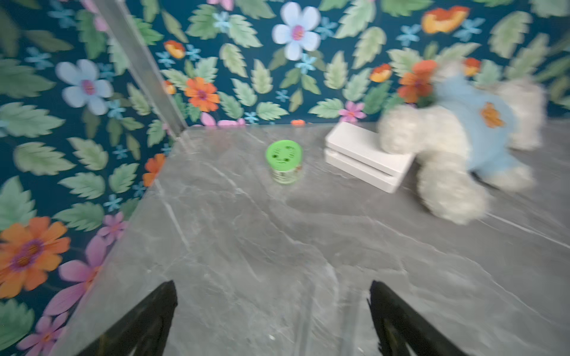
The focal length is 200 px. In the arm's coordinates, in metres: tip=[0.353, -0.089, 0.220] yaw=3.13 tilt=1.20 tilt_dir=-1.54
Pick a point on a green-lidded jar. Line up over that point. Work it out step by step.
Green-lidded jar: pixel (284, 160)
Spot straight below the gripper: (295, 337)
Gap right in the picture ≈ -0.004 m
Gap up in the picture ≈ 0.240 m
Picture right, in the arm's axes = (cos(yaw), sin(yaw)) = (cos(3.13), sin(3.13)) = (-1.000, 0.012)
Picture up, in the arm's axes = (-sin(yaw), cos(yaw)) = (-0.012, -1.000)
Move = gap right · picture right + gap up · picture up = -0.004 · (-1.000, 0.012) + 0.240 · (-0.012, -1.000) = (0.001, -0.240) m
Goal = tip + move = (0.353, -0.089) + (0.001, -0.240) = (0.354, -0.329) m
Length of the move = √(0.001² + (-0.240)²) = 0.240 m
Lined up before moving (within 0.02 m)? 0.240 ≥ 0.02, so no
